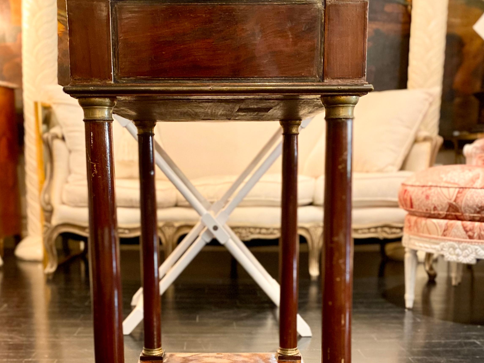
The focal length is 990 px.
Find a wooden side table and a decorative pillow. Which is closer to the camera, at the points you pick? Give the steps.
Wooden side table: pixel (219, 72), depth ~ 121.1 cm
Decorative pillow: pixel (379, 131), depth ~ 383.1 cm
Depths: 121.1 < 383.1
Closer to the camera: wooden side table
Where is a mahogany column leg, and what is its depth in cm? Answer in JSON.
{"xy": [107, 296], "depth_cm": 126.5}
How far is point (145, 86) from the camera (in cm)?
120.9
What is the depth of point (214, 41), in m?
1.207
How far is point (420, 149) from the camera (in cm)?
383.7
